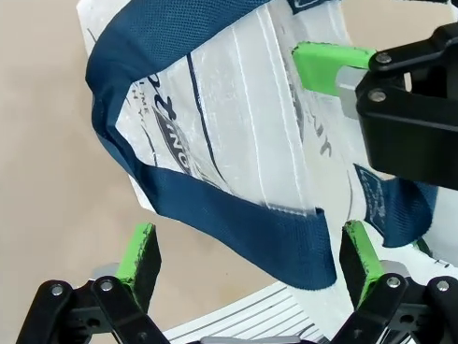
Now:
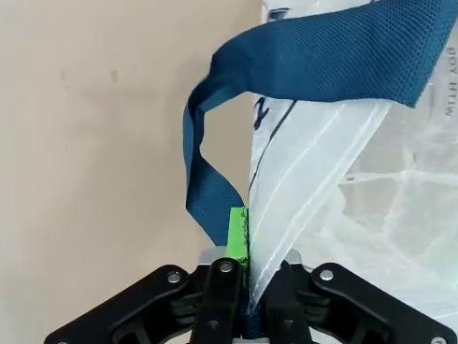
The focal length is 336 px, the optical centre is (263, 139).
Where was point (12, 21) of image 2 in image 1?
out of view
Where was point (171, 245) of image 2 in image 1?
[12, 234]
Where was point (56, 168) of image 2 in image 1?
out of view
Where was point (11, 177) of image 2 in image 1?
out of view
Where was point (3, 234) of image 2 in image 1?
out of view
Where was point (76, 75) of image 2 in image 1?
out of view
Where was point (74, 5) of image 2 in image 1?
out of view
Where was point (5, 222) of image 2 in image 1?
out of view
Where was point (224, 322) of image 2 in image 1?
on the gripper
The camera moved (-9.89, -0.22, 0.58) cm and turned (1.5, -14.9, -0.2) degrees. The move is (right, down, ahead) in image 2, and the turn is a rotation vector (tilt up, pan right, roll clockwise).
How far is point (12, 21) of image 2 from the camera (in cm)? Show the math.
In image 1: out of view, so can't triangulate
Depth ~ 30.3 cm
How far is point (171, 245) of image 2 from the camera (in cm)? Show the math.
In image 1: (12, 234)
Lens distortion: too large to triangulate
Depth ~ 35.6 cm
